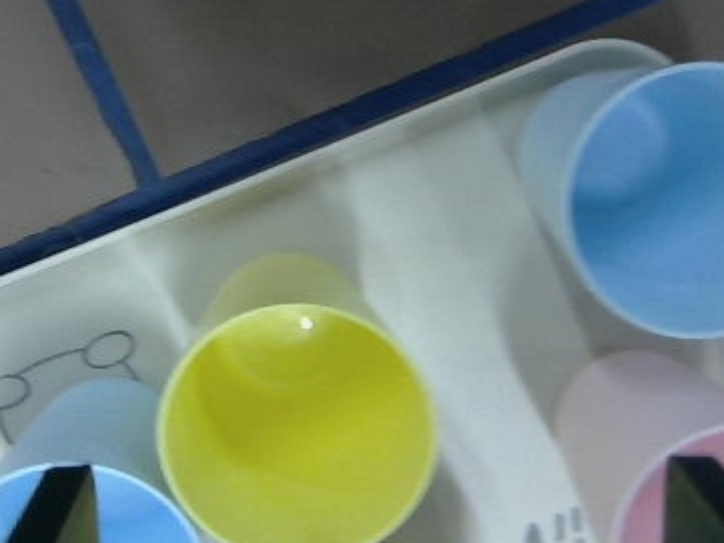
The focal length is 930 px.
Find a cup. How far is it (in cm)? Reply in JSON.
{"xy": [686, 185], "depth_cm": 28.6}
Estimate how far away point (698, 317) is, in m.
0.265
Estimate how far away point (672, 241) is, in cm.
28.4
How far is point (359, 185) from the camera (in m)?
0.298
